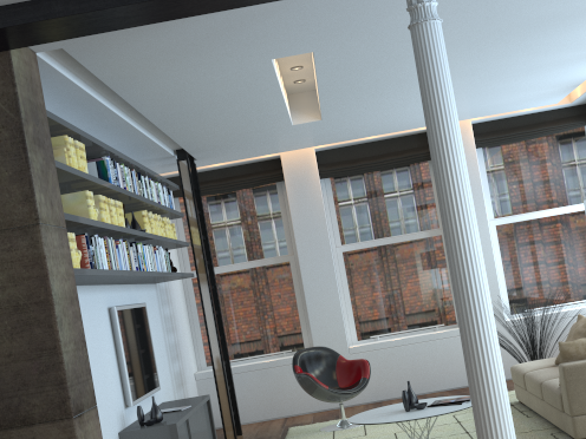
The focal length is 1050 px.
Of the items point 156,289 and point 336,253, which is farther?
point 336,253

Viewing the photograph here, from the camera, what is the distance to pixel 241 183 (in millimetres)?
12337

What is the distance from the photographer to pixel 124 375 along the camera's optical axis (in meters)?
8.26

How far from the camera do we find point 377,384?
11.9 metres

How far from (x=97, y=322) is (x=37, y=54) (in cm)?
255

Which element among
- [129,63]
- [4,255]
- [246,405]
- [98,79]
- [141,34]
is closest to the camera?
[4,255]

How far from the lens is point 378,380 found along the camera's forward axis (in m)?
11.9

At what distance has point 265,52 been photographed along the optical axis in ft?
22.5

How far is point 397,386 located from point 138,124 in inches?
187

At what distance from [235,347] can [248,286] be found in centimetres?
75

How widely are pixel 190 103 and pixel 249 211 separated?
14.6ft

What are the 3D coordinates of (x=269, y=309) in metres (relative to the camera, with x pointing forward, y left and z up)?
(12.38, 0.27, -1.07)

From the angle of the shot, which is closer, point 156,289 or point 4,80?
point 4,80

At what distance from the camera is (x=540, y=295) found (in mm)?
12237

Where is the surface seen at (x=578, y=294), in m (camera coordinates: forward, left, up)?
(12.22, -3.34, -0.88)

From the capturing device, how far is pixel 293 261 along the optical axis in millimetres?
12396

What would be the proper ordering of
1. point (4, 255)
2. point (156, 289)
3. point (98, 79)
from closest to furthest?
point (4, 255) < point (98, 79) < point (156, 289)

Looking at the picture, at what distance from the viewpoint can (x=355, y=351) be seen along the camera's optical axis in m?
12.0

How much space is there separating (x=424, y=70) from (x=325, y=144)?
6876mm

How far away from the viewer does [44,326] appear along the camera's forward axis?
5.32 m

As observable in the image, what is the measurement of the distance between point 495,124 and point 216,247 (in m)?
3.58

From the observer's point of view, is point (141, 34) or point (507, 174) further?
point (507, 174)

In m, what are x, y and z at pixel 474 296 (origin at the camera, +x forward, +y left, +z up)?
(4.92, -0.86, -0.37)
